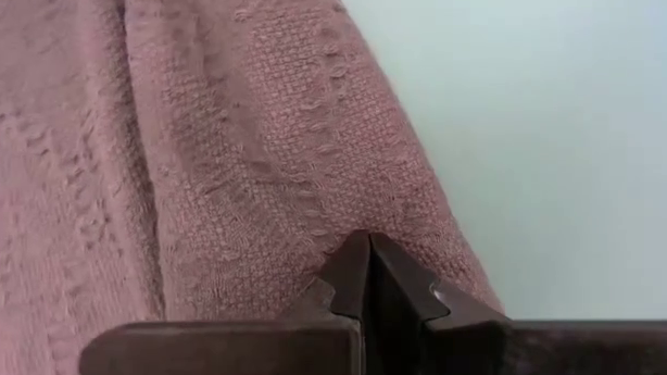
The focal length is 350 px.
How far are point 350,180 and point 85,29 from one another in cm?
10.6

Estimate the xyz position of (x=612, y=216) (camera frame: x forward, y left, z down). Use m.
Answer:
(0.105, -0.084, 0.009)

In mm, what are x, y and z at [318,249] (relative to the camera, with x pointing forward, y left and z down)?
(109, 5, 19)

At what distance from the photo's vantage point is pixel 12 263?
0.397 feet

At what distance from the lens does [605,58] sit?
10.5cm

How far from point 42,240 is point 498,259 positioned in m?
0.152

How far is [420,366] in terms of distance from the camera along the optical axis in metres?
0.061

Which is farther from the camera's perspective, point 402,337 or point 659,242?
point 659,242

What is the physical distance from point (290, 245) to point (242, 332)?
2.95 inches

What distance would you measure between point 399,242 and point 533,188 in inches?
1.75

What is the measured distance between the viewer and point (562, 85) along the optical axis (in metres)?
0.106

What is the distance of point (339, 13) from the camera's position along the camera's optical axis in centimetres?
11.0

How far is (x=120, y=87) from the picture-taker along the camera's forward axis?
0.120 metres

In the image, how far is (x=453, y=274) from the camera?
0.340ft

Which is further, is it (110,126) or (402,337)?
(110,126)

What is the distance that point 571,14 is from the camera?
10.6 cm

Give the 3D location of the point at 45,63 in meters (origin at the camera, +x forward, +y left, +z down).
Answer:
(0.122, 0.101, -0.043)

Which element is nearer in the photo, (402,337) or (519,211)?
(402,337)

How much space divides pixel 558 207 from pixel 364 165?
0.061 m

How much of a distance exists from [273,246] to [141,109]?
0.063 m

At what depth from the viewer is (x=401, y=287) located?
70 millimetres
